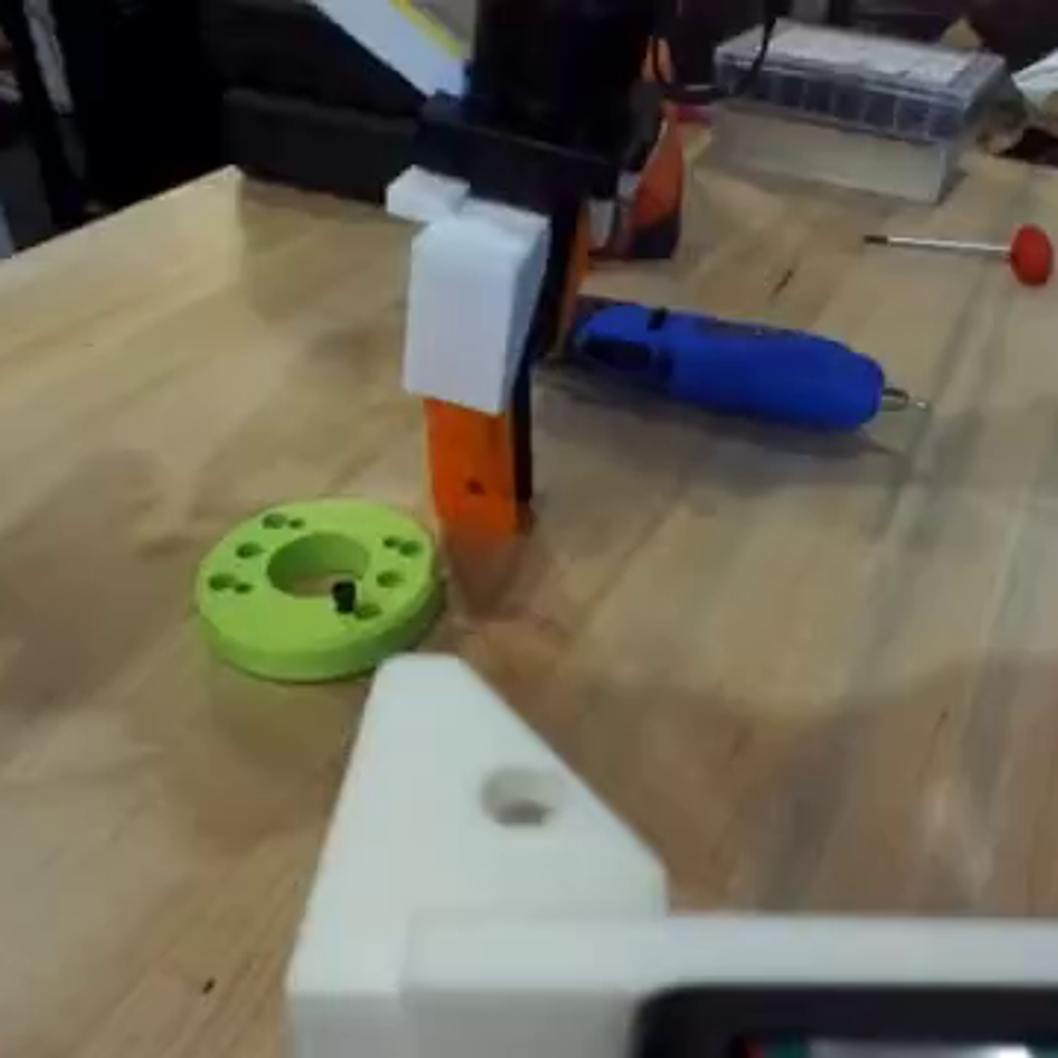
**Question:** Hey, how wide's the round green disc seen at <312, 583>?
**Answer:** Maybe 87 mm.

